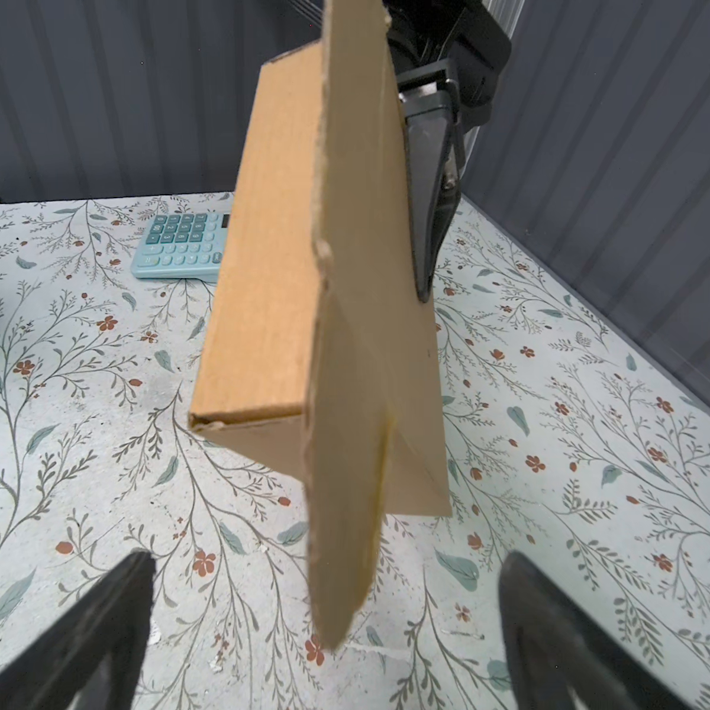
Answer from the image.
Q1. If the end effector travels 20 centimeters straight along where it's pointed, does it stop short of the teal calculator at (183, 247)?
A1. yep

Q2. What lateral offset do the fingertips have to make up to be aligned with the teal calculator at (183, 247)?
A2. 0.177 meters to the left

